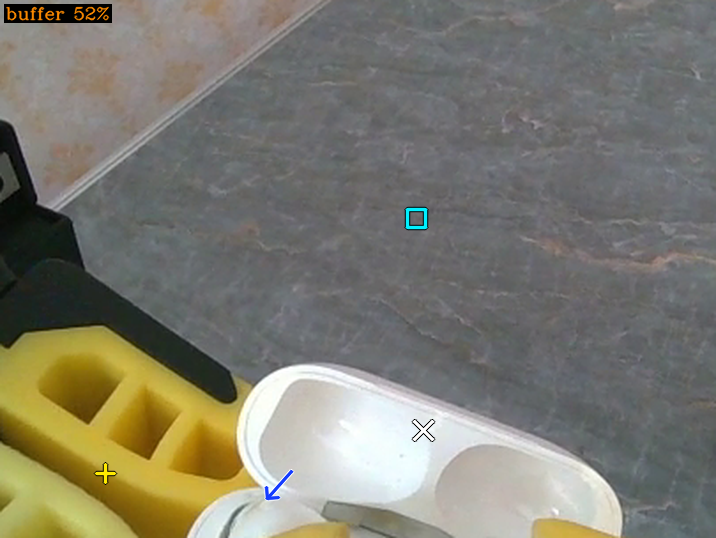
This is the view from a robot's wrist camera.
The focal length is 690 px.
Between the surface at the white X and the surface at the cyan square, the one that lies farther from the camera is the surface at the cyan square.
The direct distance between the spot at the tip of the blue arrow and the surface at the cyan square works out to 43 centimetres.
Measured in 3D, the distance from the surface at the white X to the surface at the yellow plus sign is 5 centimetres.
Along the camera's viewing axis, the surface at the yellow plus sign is 11 centimetres out.
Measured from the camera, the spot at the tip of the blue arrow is 11 centimetres away.
